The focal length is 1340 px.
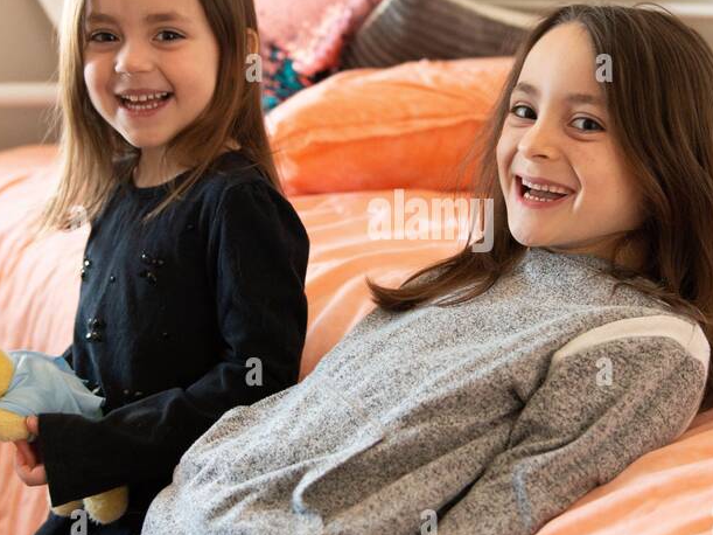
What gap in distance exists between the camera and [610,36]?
105 cm

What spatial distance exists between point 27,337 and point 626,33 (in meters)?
0.95

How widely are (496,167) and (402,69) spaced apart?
2.89 feet

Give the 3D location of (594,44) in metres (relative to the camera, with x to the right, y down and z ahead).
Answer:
(0.19, -0.18, 1.06)

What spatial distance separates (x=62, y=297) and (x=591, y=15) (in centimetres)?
79

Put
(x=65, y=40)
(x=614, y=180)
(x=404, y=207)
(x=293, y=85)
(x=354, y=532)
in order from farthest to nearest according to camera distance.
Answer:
1. (x=293, y=85)
2. (x=404, y=207)
3. (x=65, y=40)
4. (x=614, y=180)
5. (x=354, y=532)

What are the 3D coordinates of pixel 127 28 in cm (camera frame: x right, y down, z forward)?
(-21, -22, 125)

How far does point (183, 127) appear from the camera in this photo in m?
1.27

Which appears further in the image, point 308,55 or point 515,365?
point 308,55

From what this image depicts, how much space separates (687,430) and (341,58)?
1369mm

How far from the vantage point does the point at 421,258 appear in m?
1.50

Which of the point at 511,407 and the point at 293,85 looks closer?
the point at 511,407

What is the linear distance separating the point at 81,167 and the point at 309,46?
0.95 metres

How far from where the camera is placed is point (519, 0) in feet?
9.12

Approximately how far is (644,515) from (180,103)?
62 cm

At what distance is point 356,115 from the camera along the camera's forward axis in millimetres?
1884

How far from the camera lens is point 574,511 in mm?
873

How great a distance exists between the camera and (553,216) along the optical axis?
3.46 feet

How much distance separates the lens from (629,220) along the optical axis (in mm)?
1060

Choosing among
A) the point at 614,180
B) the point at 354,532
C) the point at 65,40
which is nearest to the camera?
the point at 354,532

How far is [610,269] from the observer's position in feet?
3.41

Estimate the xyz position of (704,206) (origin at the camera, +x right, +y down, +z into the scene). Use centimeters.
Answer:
(27, -5, 104)

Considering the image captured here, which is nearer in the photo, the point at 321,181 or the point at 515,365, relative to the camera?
the point at 515,365
